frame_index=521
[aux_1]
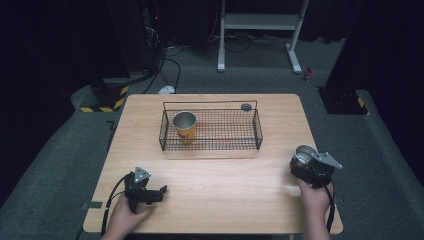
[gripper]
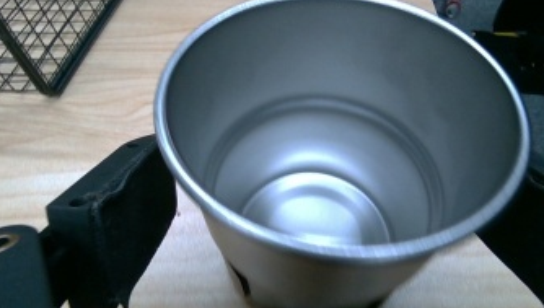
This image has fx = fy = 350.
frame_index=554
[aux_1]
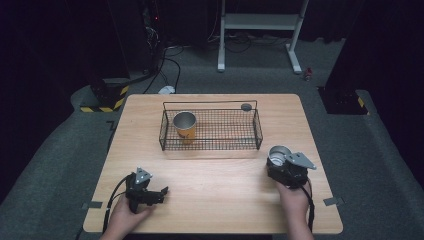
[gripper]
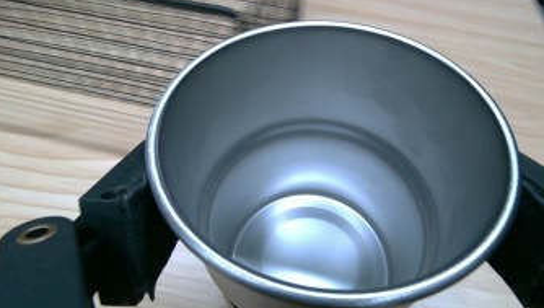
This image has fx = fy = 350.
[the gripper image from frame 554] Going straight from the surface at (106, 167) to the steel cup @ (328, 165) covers 13.4 centimetres.
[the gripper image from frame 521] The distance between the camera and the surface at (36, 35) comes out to 21.8 centimetres.
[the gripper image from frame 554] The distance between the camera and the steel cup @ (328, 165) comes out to 12.3 centimetres.
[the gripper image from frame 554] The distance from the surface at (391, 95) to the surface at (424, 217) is 3.6 centimetres.
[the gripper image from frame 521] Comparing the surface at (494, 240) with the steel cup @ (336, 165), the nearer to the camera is the surface at (494, 240).
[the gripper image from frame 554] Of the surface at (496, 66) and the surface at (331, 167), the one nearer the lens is the surface at (331, 167).
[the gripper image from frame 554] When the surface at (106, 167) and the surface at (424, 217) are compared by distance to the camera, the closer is the surface at (424, 217).
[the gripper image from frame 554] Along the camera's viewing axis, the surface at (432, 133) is 9.2 centimetres out.
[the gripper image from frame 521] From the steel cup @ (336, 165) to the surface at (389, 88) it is 3.1 centimetres.
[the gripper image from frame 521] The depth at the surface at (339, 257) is 5.0 centimetres.
